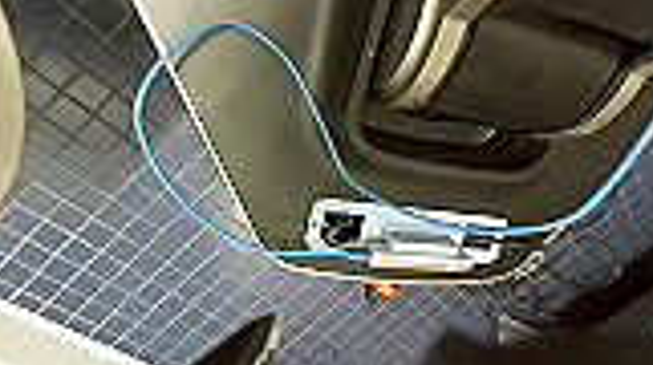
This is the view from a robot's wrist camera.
sensor-to-dark tiled floor @ (83, 225) distance: 62 centimeters
sensor-to-point (241, 164) distance: 32 centimeters
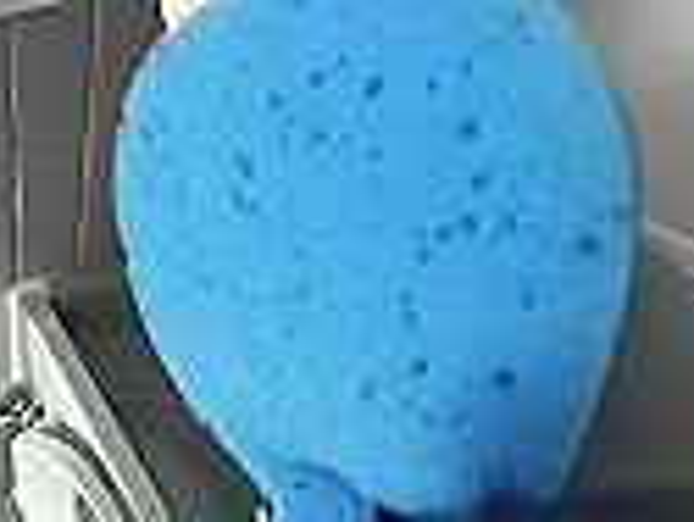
sensor-to-point (147, 347) distance: 87 centimeters
sensor-to-point (219, 497) distance: 65 centimeters
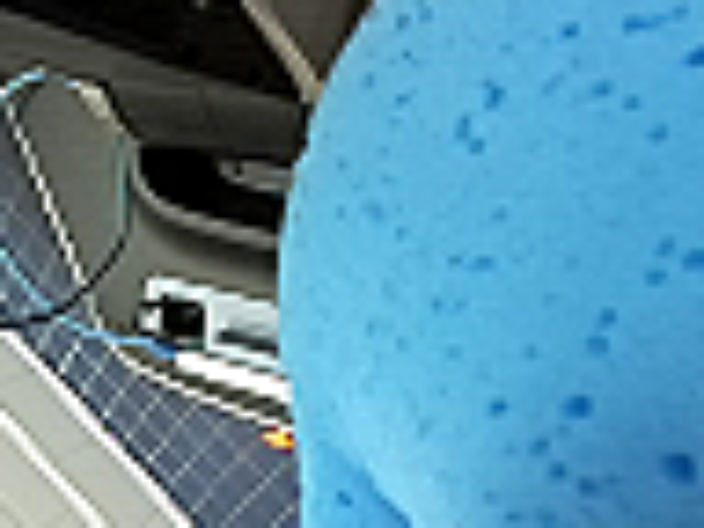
sensor-to-point (121, 216) distance: 48 centimeters
sensor-to-point (201, 429) distance: 95 centimeters
